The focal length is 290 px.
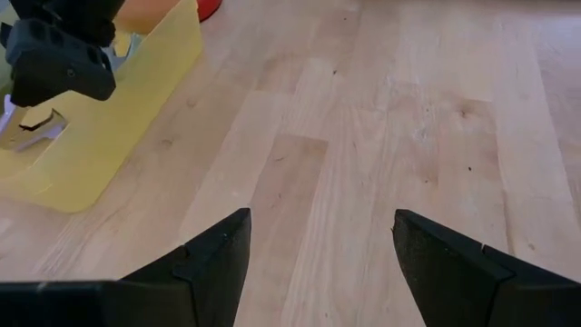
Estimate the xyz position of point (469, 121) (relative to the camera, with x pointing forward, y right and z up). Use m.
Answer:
(0.260, 0.158, 0.040)

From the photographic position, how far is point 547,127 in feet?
0.820

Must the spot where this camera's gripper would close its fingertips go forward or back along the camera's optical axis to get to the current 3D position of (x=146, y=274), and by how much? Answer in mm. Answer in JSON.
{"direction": "back", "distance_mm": 49}

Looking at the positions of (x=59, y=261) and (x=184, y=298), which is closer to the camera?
(x=184, y=298)

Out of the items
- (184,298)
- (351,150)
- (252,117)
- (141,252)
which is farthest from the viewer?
(252,117)

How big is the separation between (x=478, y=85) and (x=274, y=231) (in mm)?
241

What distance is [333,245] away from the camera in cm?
20.8

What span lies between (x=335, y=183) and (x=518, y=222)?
13.2 cm

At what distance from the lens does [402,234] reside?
0.321 feet

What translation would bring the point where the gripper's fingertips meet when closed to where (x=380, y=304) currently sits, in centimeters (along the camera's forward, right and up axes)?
(7.5, 4.6, -6.8)

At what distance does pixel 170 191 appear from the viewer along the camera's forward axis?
244mm

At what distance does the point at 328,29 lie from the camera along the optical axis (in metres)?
0.353

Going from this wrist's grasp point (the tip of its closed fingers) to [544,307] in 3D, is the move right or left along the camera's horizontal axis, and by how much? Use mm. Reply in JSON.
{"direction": "right", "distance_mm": 32}

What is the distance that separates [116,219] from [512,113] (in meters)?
0.351

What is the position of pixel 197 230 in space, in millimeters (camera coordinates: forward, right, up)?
(223, -72, -48)

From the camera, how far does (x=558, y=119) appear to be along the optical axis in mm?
254

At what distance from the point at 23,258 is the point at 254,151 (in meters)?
0.194

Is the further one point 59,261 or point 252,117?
point 252,117

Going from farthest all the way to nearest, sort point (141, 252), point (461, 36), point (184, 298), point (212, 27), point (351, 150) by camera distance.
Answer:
1. point (212, 27)
2. point (461, 36)
3. point (351, 150)
4. point (141, 252)
5. point (184, 298)

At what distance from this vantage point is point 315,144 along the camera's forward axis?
0.849ft

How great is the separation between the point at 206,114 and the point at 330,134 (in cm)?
12.4

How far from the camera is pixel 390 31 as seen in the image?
1.120 ft

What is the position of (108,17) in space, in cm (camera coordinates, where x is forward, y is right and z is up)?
(20.8, -13.2, 10.6)

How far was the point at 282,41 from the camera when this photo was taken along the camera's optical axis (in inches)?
13.64

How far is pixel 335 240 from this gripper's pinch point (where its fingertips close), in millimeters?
108

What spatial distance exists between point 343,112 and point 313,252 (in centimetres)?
13.6

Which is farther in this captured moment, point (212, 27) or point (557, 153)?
point (212, 27)
